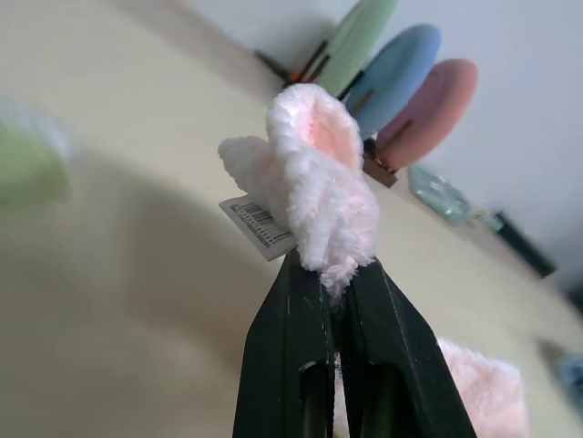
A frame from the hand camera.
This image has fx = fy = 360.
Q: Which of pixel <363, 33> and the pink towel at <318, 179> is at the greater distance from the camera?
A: pixel <363, 33>
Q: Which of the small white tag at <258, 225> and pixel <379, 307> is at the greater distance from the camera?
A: the small white tag at <258, 225>
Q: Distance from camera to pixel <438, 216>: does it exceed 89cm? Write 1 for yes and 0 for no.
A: 0
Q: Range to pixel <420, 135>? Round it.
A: 0.47m
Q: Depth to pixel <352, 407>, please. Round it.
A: 0.07m
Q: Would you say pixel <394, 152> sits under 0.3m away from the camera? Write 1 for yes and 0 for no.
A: 0
